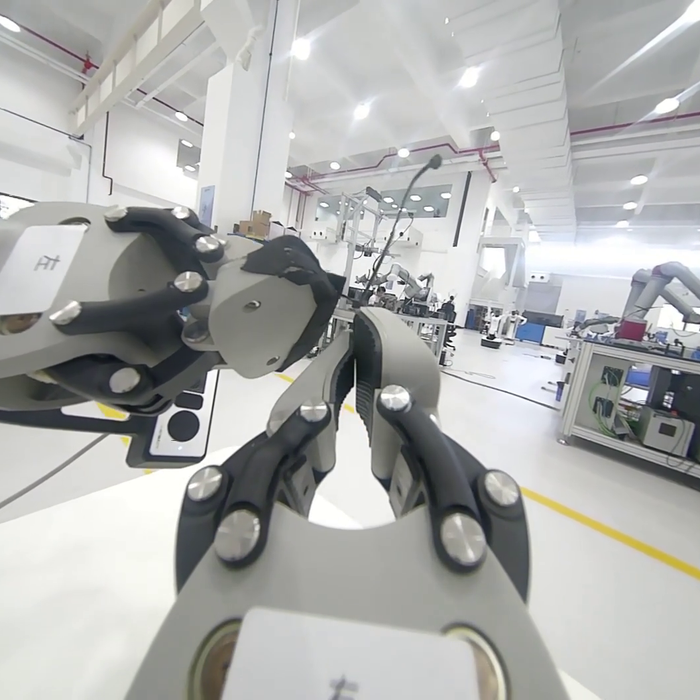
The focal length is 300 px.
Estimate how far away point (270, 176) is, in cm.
474.0
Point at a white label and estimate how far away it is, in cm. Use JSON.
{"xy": [288, 655], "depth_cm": 4.2}
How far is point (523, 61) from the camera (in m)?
3.493
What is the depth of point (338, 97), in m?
5.081
